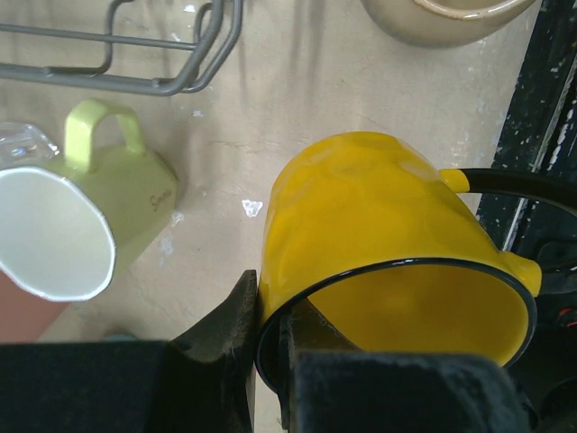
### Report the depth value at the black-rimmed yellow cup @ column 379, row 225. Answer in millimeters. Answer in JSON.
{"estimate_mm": 94}

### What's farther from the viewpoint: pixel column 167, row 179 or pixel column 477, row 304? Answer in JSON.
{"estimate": "pixel column 167, row 179"}

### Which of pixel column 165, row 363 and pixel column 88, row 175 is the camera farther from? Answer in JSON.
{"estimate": "pixel column 88, row 175"}

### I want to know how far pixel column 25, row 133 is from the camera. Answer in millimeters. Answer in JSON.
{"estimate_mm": 292}

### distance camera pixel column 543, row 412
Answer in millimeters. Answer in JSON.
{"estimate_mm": 231}

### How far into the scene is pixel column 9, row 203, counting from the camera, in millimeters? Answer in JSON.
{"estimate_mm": 200}

